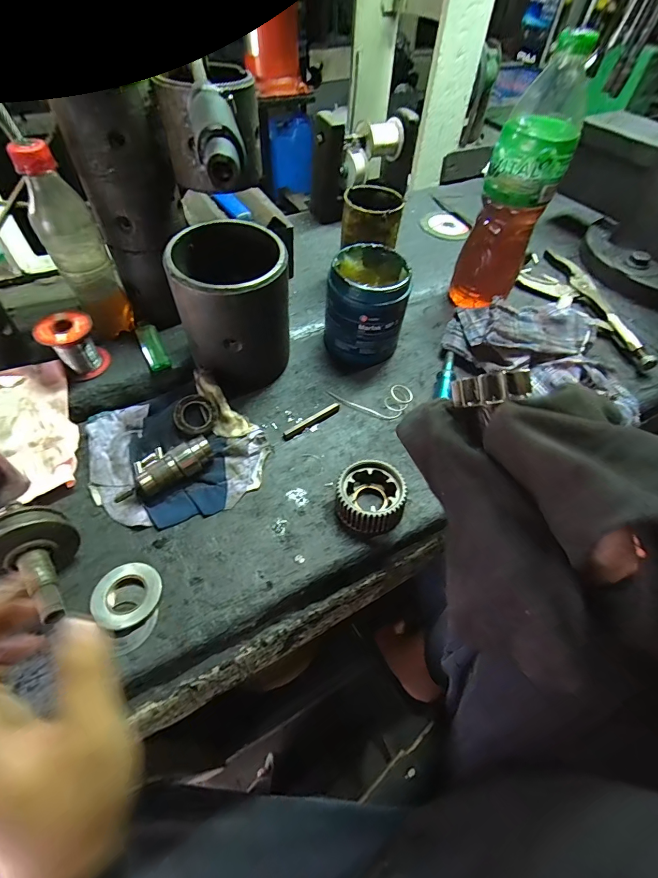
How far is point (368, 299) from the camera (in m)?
0.410
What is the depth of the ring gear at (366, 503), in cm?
35.4
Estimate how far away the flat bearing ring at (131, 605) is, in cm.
30.9
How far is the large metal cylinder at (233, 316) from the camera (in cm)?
40.6
